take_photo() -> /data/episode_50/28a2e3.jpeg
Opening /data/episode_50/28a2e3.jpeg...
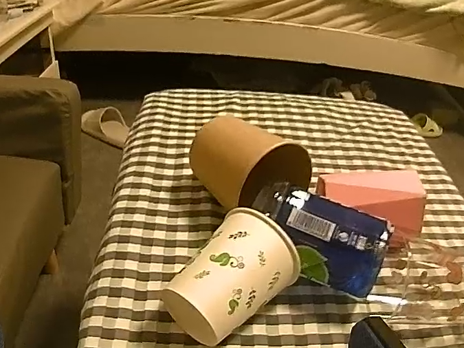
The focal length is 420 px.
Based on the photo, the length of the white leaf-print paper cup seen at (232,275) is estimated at 96 millimeters.
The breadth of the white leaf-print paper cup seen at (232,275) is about 57 millimeters.
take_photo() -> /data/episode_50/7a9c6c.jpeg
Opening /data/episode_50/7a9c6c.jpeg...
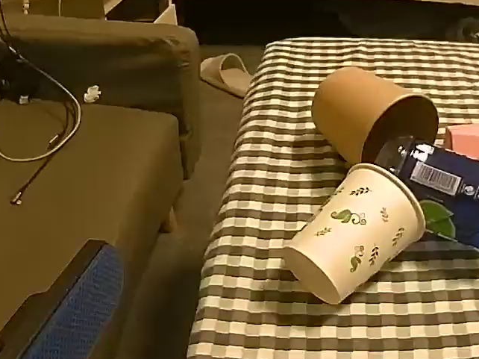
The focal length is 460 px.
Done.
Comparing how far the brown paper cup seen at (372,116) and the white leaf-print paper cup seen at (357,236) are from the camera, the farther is the brown paper cup.
